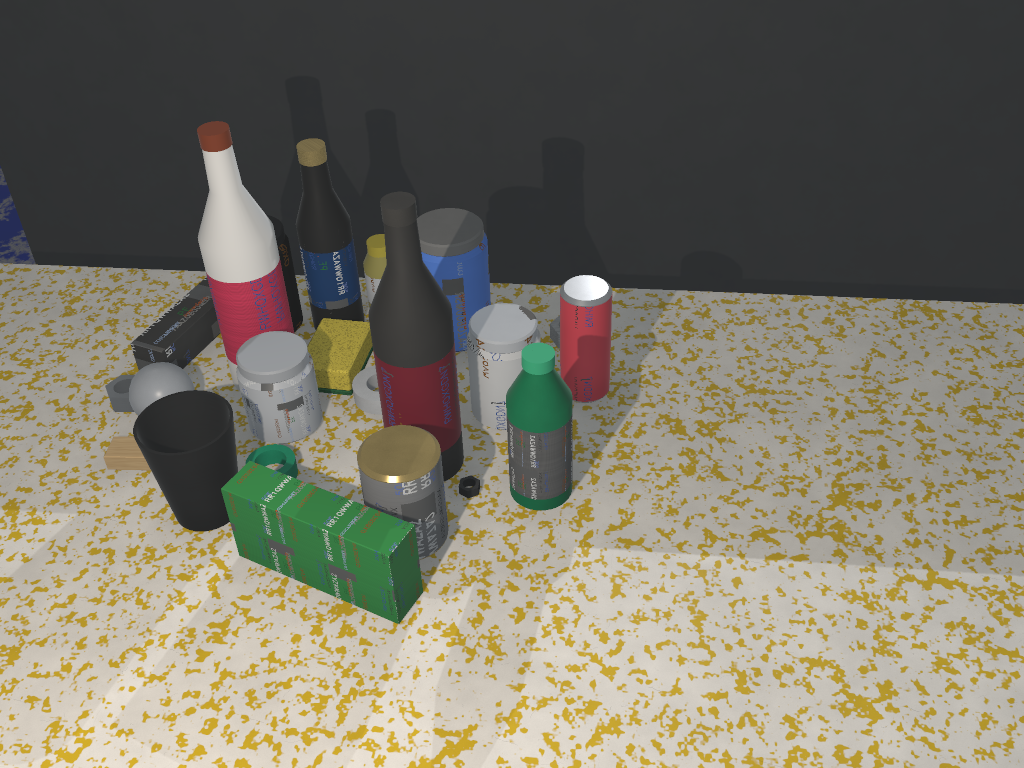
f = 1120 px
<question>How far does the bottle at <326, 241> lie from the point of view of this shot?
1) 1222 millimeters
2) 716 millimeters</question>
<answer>1) 1222 millimeters</answer>
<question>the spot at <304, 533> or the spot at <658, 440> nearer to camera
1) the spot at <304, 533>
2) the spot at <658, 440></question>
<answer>1) the spot at <304, 533></answer>
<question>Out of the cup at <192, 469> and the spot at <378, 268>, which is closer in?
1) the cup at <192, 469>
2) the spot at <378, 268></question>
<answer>1) the cup at <192, 469></answer>
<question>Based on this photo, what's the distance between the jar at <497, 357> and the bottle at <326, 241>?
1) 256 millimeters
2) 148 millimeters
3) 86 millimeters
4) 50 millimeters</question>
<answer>1) 256 millimeters</answer>
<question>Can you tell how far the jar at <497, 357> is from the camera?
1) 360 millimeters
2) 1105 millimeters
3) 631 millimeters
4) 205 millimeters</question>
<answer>2) 1105 millimeters</answer>
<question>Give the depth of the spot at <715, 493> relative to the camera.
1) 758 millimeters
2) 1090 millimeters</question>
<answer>2) 1090 millimeters</answer>
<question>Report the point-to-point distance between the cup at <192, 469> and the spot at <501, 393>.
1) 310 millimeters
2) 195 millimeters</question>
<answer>1) 310 millimeters</answer>
